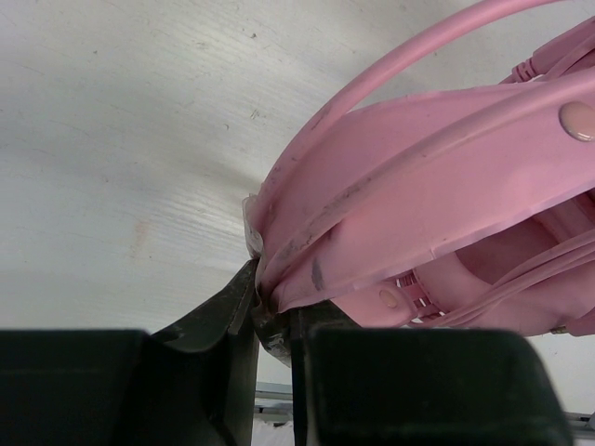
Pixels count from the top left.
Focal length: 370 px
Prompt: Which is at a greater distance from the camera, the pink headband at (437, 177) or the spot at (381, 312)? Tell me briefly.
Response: My answer is the spot at (381, 312).

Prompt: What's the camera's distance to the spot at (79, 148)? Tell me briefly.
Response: I'd say 20.7 centimeters.

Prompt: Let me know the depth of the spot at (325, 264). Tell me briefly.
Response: Looks like 9.4 centimeters.

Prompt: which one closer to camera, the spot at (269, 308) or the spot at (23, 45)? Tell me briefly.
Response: The spot at (269, 308) is closer to the camera.

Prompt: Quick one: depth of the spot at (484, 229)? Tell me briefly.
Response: Its depth is about 8.7 centimeters.

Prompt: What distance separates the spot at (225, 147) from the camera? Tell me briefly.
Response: Somewhere near 23.4 centimeters.

